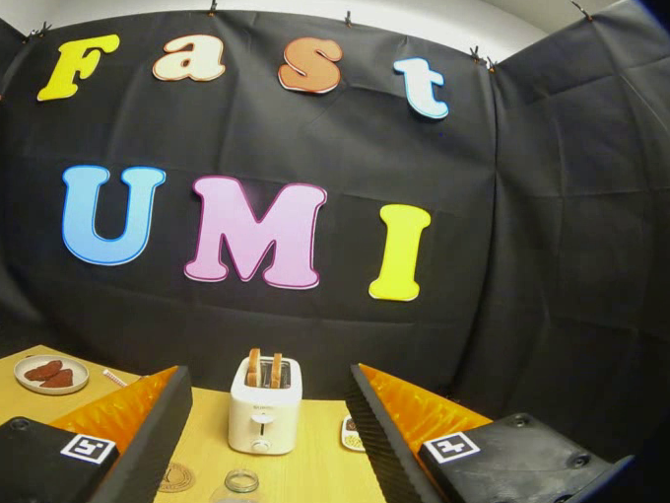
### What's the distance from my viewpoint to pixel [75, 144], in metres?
About 0.680 m

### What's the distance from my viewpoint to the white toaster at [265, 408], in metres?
About 0.442 m

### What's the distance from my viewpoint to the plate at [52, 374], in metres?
About 0.495 m

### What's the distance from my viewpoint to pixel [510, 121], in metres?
About 0.880 m

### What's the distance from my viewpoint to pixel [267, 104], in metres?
About 0.787 m

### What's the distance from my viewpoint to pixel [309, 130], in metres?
About 0.813 m

